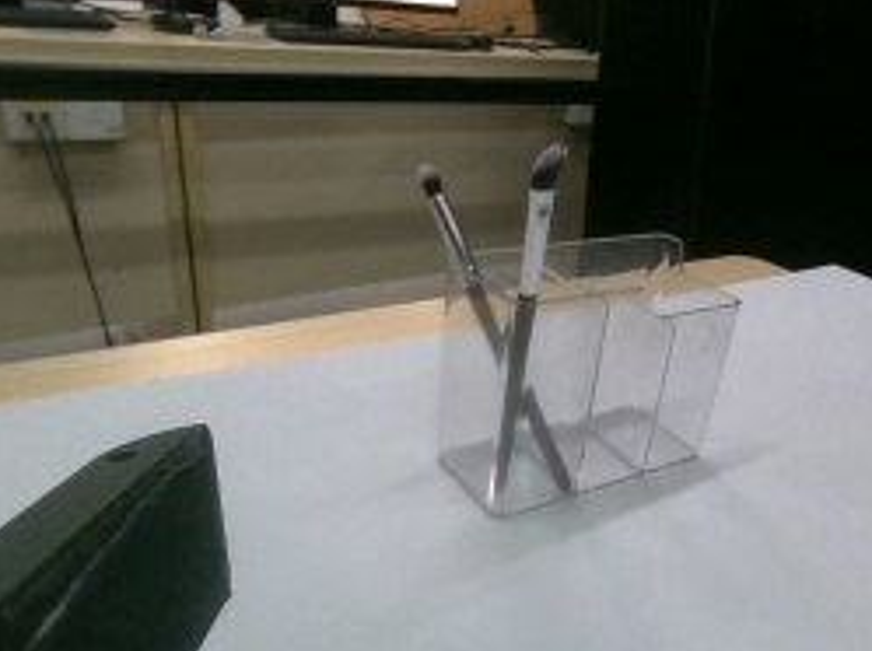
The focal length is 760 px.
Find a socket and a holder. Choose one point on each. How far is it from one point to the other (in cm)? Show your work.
Socket: pixel (85, 120), depth ≈ 122.4 cm
Holder: pixel (635, 323), depth ≈ 31.6 cm
Gap across the image ≈ 84.9 cm
Depth gap = 122.4 - 31.6 = 90.8 cm
Straight-line distance = √(gap across the image² + depth gap²) = √(84.9² + 90.8²) = 124.3 cm
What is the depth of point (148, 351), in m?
0.483
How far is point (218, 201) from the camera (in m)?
1.428
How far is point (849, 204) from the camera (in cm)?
126.4
